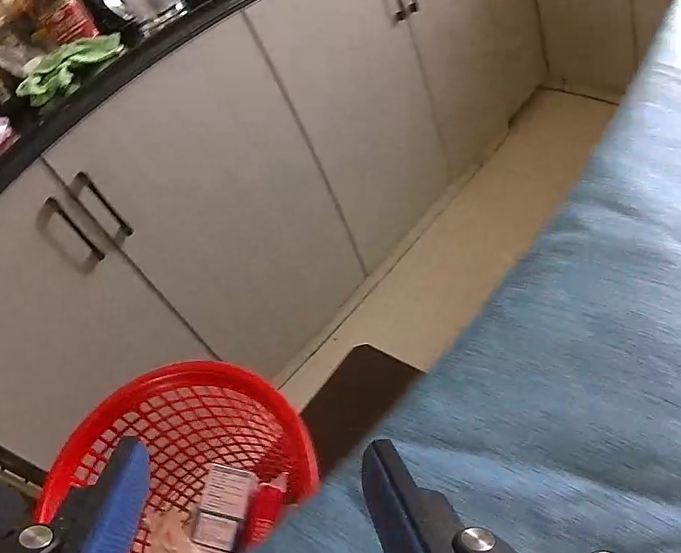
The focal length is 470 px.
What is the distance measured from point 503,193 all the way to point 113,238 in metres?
1.019

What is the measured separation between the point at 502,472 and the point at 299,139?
0.770 m

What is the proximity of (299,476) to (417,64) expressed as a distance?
3.240 feet

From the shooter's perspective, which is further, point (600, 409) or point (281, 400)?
point (281, 400)

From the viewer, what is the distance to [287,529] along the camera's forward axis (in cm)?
13.6

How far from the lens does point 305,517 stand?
13.7 cm

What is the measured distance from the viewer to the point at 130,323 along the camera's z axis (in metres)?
0.699

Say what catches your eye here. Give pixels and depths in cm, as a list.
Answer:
- blue tablecloth [640,371]: 13.4 cm

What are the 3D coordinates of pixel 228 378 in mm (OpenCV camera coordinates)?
(-69, 63, 275)

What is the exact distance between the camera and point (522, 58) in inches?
52.11

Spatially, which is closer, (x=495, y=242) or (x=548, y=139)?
(x=495, y=242)

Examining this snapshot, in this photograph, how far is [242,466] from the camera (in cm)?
33.4

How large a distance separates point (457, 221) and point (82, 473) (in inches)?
43.68

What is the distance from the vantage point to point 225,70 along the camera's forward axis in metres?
0.665

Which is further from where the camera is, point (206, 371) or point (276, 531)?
point (206, 371)

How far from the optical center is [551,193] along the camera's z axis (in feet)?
3.891

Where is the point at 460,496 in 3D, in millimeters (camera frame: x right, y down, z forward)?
(39, 66, 127)

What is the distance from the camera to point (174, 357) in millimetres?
788
